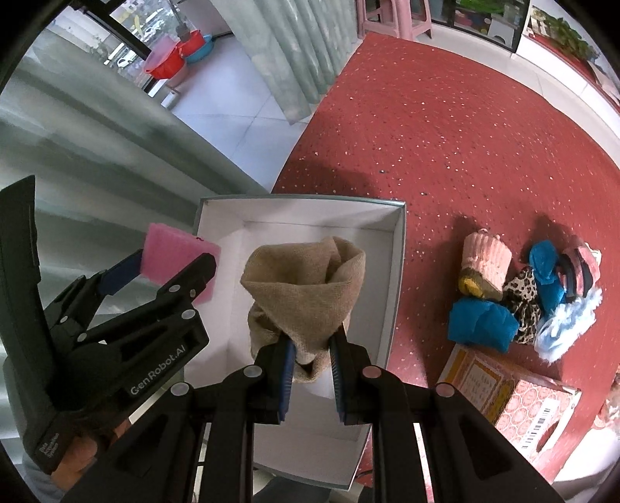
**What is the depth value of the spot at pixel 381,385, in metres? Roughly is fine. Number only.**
0.07

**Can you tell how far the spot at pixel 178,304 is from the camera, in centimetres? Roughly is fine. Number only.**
11

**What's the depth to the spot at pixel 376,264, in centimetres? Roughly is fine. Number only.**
27

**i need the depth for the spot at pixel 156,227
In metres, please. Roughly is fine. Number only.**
0.16

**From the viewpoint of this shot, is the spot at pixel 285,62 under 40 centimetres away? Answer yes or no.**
No.

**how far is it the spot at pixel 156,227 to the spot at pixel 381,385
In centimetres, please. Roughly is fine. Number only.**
19

